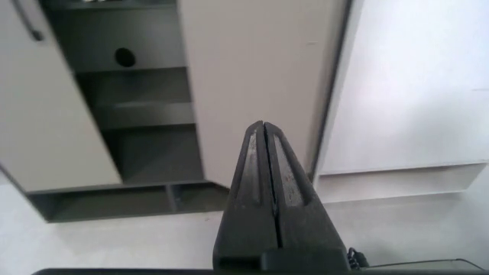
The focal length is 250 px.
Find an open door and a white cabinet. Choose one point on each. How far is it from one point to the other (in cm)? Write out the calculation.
Open door: pixel (252, 76), depth ≈ 39.9 cm
White cabinet: pixel (412, 76), depth ≈ 39.9 cm
Gap in the image plane ≈ 25.9 cm
Depth gap = 39.9 − 39.9 = 0.0 cm
Straight-line distance = √(gap in the image plane² + depth gap²) = √(25.9² + 0.0²) = 25.9 cm
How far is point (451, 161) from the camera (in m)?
0.55
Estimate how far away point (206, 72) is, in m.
0.36
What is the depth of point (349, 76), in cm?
38.5
